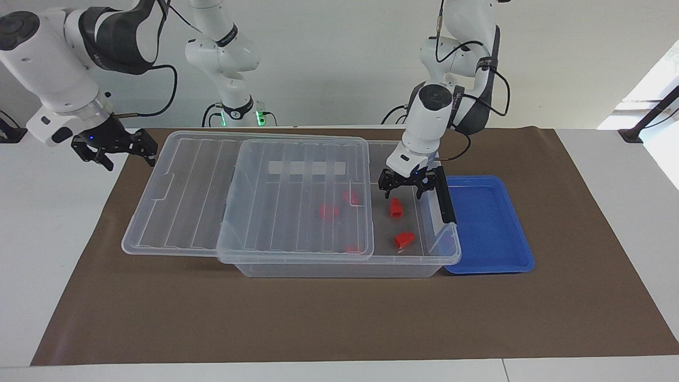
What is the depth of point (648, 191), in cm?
111.4
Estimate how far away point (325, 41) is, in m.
1.620
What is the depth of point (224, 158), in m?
0.911
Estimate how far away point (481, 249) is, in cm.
96.1
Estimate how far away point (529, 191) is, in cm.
109.0
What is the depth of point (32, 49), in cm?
45.4
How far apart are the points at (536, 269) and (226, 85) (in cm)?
117.3
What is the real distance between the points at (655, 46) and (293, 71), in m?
1.920
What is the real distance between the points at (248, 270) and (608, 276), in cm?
102.1
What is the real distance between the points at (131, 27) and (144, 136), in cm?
22.2
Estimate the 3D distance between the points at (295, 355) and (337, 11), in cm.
142.1
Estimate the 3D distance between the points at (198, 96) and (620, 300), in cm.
201.7
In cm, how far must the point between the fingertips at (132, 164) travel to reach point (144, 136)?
11.6
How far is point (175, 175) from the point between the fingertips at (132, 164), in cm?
13.4
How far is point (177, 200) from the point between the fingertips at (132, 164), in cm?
13.4
